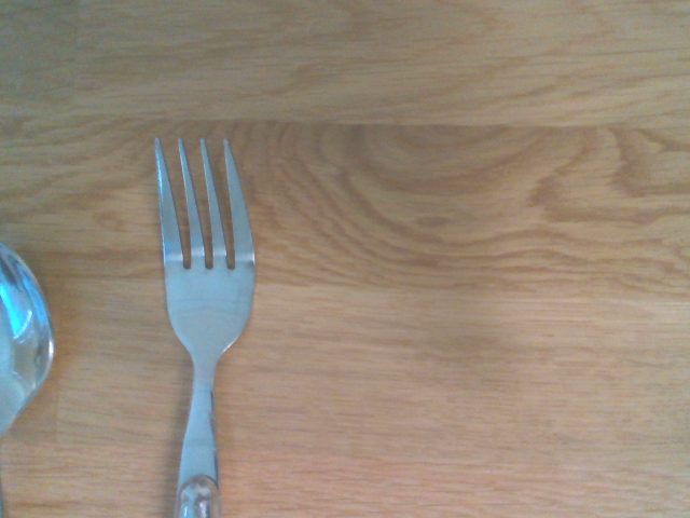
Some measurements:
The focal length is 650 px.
Q1. Any idea how far the spot at (x=28, y=369) is from the fork at pixel (x=206, y=313) (cm)?
A1. roughly 5.2 centimetres

Q2. How much distance separates the camera from the fork at pixel (x=206, y=313) (cm)?
A2. roughly 19.9 centimetres

Q3. Where along the depth axis is the spot at (x=270, y=180), counting from the camera (cm)?
A3. roughly 20.3 centimetres

Q4. Depth reading at the spot at (x=292, y=496) (cm)?
A4. roughly 19.9 centimetres

Q5. Tell me the distance from the viewpoint to the spot at (x=458, y=176). Measure in cm.
A5. roughly 20.1 centimetres

Q6. How far away does the spot at (x=458, y=64) sit from the point where this was shot (cm)?
A6. roughly 20.2 centimetres

